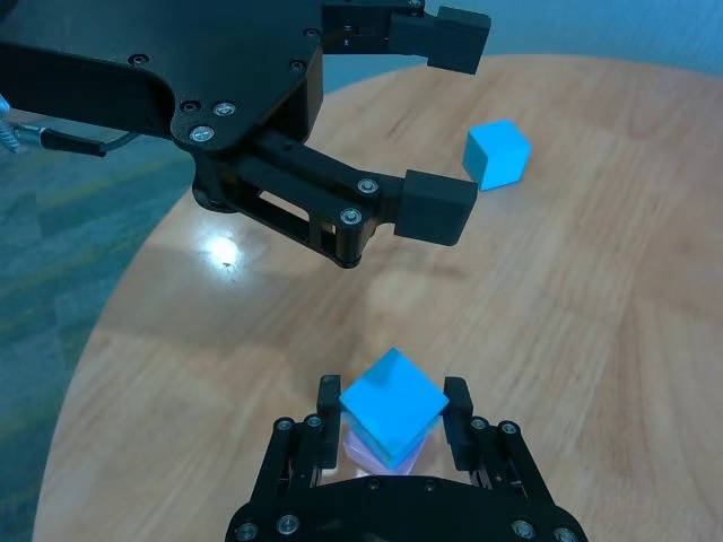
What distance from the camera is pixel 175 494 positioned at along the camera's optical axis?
0.676ft

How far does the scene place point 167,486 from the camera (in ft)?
0.682

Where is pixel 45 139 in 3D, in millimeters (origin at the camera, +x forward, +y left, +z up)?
(182, 130, 55)

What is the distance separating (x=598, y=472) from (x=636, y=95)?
306mm

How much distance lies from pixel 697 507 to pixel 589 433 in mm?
50

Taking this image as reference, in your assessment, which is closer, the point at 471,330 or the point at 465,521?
the point at 465,521

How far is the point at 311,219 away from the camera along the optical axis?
0.358 ft

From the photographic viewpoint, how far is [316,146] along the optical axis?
336mm

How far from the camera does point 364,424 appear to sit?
149 mm

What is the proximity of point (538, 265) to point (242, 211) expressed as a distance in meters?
0.204

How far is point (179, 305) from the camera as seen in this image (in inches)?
10.35

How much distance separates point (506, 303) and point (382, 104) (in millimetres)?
199

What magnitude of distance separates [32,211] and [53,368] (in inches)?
22.01

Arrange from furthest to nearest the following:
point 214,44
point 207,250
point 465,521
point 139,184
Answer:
point 139,184 → point 207,250 → point 214,44 → point 465,521

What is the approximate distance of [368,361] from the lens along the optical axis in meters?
0.240

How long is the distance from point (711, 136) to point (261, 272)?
0.342 metres

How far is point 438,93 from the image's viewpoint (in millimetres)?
369

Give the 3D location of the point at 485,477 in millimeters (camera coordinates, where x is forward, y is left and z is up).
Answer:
(131, -37, -60)

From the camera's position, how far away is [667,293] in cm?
25.6

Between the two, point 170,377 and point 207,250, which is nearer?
point 170,377

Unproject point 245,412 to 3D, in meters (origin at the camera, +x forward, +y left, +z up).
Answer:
(0.226, 0.059, -0.071)

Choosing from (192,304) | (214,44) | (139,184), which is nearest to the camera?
(214,44)

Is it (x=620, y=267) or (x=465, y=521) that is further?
(x=620, y=267)
